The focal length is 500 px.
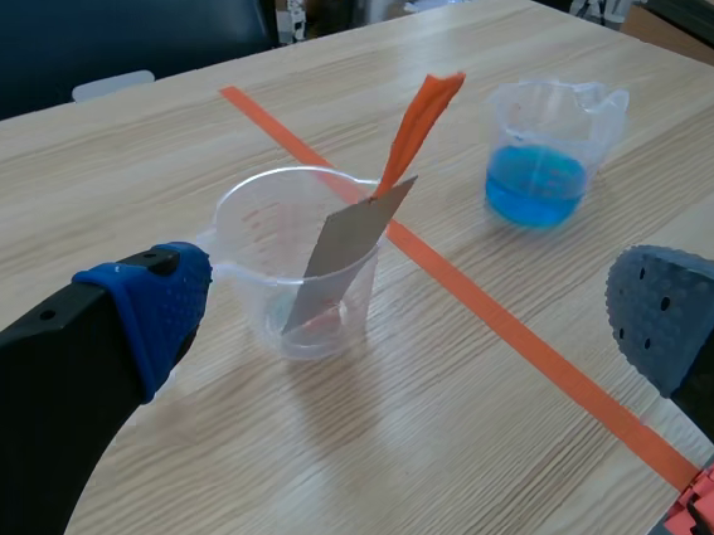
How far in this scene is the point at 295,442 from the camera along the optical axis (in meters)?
0.265

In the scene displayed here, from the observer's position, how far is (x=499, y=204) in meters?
0.395

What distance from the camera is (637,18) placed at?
92.9 cm

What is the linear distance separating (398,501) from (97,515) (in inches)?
5.75

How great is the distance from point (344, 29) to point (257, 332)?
7.733ft

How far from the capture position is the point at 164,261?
0.098 metres

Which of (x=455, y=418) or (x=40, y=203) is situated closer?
(x=455, y=418)

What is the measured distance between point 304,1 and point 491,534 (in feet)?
7.942

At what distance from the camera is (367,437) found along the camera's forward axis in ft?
0.880

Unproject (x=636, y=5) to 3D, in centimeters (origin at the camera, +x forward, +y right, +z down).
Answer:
(92.7, 52.9, -49.6)

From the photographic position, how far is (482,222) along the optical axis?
399 mm

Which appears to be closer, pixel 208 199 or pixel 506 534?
pixel 506 534

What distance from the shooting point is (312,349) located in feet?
0.955

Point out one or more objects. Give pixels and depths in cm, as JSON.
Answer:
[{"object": "orange-red strip", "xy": [418, 120], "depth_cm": 15.4}, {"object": "metal plate", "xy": [339, 244], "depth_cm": 21.2}]

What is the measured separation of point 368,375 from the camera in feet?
0.970

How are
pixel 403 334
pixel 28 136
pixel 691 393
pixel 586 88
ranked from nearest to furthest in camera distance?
pixel 691 393, pixel 403 334, pixel 586 88, pixel 28 136

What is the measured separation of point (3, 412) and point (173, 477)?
21.4 cm

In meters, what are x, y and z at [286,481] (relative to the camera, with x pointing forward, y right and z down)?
(0.250, -0.036, 0.109)
